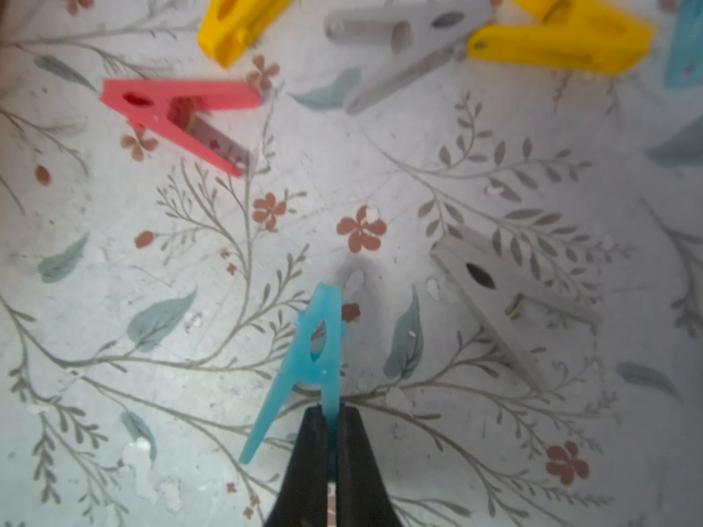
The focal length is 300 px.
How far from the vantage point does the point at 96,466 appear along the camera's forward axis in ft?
0.358

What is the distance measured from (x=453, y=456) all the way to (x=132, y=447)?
0.402ft

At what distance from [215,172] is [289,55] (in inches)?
2.01

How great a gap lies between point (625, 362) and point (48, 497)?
223 mm

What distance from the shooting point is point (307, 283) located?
112mm

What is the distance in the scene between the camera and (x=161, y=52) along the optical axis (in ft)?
0.364

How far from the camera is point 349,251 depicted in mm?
112

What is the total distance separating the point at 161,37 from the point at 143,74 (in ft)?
0.051

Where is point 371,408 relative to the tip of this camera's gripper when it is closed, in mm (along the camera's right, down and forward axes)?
(14, 1, 16)

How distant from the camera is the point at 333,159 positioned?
0.367ft

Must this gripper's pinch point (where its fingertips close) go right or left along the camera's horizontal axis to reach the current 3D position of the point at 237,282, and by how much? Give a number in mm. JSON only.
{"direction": "left", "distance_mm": 38}

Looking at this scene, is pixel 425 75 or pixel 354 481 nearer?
pixel 354 481

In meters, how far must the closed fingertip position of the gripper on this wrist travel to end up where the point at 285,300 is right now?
0.044

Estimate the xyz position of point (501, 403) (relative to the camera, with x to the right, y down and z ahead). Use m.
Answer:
(0.054, 0.047, 0.112)

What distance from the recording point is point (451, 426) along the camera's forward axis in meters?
0.112

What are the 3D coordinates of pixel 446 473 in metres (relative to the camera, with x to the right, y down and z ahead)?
(0.034, 0.072, 0.112)

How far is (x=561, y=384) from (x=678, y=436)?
0.042 meters

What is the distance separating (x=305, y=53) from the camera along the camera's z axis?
11.2 cm

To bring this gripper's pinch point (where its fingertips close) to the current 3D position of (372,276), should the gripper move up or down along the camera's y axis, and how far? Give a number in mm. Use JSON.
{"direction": "up", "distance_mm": 45}

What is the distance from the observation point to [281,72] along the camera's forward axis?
11.2cm

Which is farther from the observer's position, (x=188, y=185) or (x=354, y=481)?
(x=188, y=185)

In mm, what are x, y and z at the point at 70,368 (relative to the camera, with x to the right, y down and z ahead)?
(-112, 39, 109)

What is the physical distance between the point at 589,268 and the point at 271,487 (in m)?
0.139

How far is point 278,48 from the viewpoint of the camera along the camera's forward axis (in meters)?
0.112

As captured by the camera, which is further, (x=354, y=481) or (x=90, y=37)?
(x=90, y=37)
